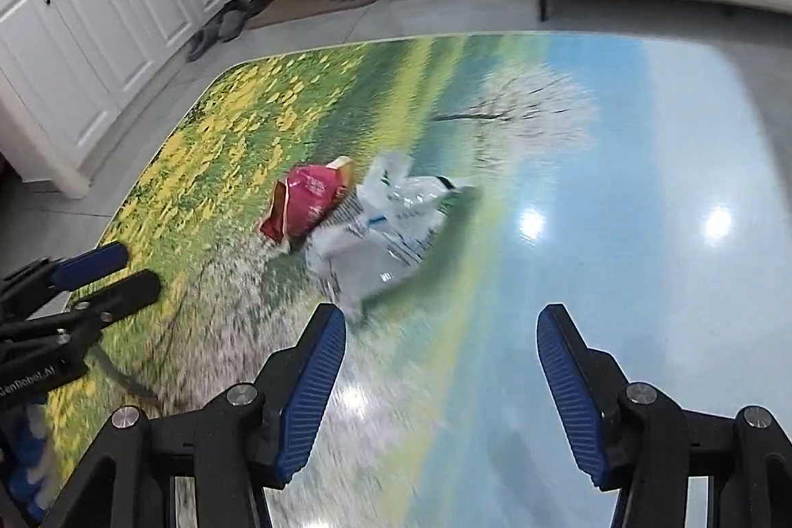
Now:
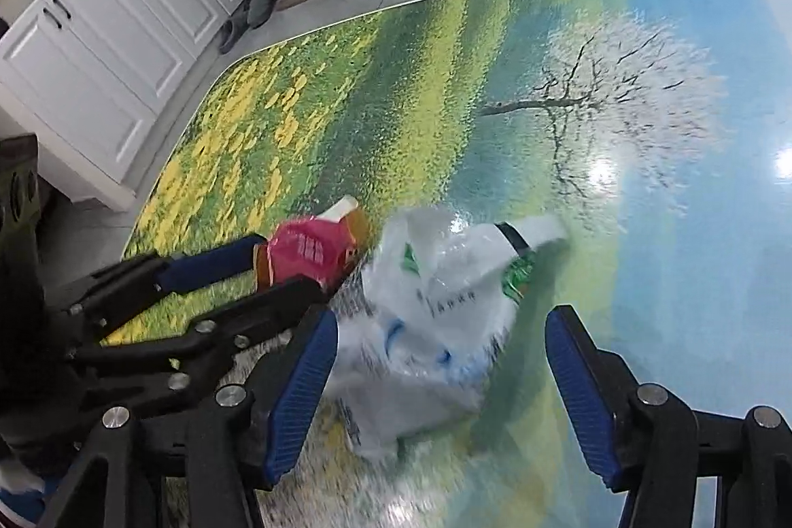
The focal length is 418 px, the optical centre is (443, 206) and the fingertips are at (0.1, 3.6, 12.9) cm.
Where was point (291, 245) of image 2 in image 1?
[301, 184]
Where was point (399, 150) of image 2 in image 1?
[374, 137]
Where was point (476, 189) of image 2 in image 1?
[425, 163]
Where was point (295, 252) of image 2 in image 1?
[304, 188]
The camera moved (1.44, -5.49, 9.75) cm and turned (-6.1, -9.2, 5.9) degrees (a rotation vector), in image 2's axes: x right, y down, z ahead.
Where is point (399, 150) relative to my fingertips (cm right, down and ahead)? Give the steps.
Match in image 1: (374, 137)
Lens distortion: small
With the camera's turn undone = (374, 137) rotated by (6.1, 9.2, -5.9) degrees = (432, 96)
Disparity in y = 96 - 150 = -54 px
Pixels from centre = 96 - 206 = -110 px
Depth = (focal length · move down - pixels from centre · move ahead) / disparity = (418 · (-5.49) - (-110) · 9.75) / (-54) = (-2294.82 - (-1072.5)) / (-54) = -1222.32 / (-54) = 22.6 cm
Right of the camera = (x - centre x) · depth / focal length = (399 - 443) · 22.6 / 418 = -2.4 cm
Down from the camera = (y - centre y) · depth / focal length = (150 - 206) · 22.6 / 418 = -3.0 cm
From the fingertips = (right, down, depth) - fingertips = (-2.4, -3.0, 22.6) - (0.1, 3.6, 12.9) = (-2.5, -6.6, 9.7) cm
Is that point where the fingertips would close? no
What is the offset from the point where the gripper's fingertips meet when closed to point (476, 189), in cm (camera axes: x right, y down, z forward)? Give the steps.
Match in image 1: (425, 163)
Lens distortion: small
With the camera's turn undone = (425, 163) rotated by (6.1, 9.2, -5.9) degrees = (486, 116)
Disparity in y = 116 - 189 = -73 px
Pixels from centre = 116 - 206 = -90 px
Depth = (focal length · move down - pixels from centre · move ahead) / disparity = (418 · (-5.49) - (-90) · 9.75) / (-73) = (-2294.82 - (-877.5)) / (-73) = -1417.32 / (-73) = 19.4 cm
Right of the camera = (x - centre x) · depth / focal length = (476 - 443) · 19.4 / 418 = 1.5 cm
Down from the camera = (y - centre y) · depth / focal length = (189 - 206) · 19.4 / 418 = -0.8 cm
From the fingertips = (right, down, depth) - fingertips = (1.5, -0.8, 19.4) - (0.1, 3.6, 12.9) = (1.4, -4.4, 6.5) cm
Is that point where the fingertips would close? no
